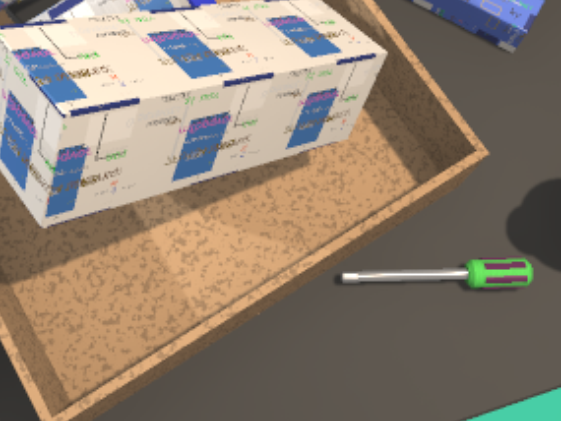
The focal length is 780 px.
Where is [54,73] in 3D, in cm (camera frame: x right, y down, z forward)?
(-9.8, -5.9, 33.0)

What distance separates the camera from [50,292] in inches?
20.32

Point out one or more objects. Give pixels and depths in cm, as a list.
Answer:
- screwdriver (471, 274): 51.7 cm

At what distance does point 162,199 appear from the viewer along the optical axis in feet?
1.753

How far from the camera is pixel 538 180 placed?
1.813ft

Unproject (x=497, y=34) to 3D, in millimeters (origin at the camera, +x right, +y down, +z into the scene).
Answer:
(160, -130, 564)

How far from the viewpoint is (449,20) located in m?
0.581

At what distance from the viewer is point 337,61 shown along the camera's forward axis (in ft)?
1.383

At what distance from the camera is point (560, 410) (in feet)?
3.788

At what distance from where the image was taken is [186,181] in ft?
1.325

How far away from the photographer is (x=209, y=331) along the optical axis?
0.447 m
